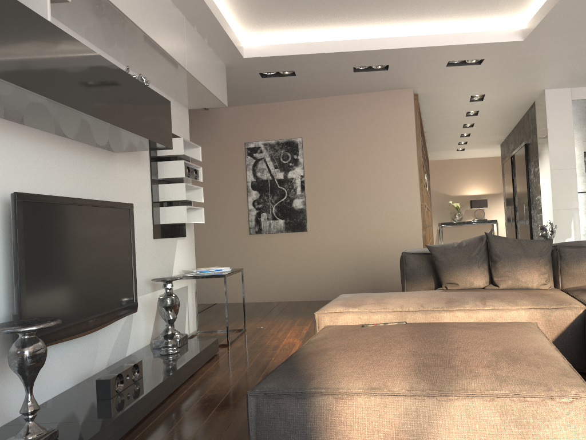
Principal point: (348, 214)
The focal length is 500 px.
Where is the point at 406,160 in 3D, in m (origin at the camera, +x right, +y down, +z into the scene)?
(0.69, -0.65, 6.03)

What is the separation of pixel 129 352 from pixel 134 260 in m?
0.65

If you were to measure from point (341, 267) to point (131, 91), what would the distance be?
150 inches

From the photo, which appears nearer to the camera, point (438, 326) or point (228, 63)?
point (438, 326)

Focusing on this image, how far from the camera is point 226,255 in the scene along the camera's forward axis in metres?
6.44

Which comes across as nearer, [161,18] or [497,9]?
[161,18]

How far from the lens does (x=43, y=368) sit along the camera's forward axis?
2.47 meters

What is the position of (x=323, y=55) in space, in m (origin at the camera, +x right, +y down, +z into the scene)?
(-0.24, -1.49, 4.73)

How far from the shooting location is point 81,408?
7.65 feet

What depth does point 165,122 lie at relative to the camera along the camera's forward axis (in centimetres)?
322

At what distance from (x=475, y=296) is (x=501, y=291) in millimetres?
225

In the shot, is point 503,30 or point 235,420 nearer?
point 235,420

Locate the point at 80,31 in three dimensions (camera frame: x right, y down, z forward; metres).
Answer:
(-1.55, -1.06, 2.91)

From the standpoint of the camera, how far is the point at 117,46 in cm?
318

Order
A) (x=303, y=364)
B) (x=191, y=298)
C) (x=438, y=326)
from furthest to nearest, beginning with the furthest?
1. (x=191, y=298)
2. (x=438, y=326)
3. (x=303, y=364)

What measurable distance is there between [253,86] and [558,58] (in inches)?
128

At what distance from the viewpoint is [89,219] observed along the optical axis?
2.71m

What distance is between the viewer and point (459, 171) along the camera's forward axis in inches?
515

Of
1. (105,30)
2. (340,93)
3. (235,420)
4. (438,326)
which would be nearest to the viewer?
(438,326)

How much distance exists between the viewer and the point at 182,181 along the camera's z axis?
4.28 meters

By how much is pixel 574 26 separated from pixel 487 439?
398 centimetres

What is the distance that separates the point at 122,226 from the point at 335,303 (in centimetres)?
139

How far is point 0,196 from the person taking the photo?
7.34ft
